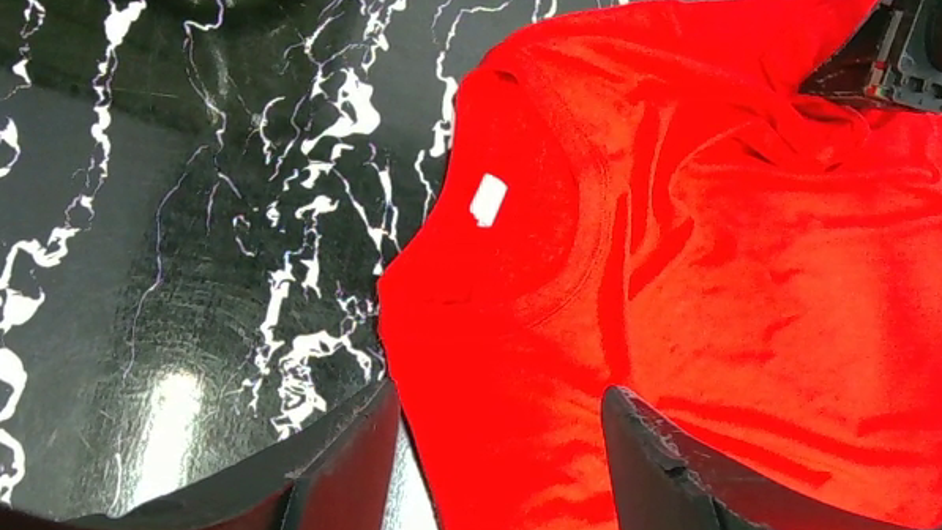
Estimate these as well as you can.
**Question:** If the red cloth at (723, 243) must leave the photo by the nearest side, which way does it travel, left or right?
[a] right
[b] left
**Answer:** a

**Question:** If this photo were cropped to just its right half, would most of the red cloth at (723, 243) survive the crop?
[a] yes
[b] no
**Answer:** a

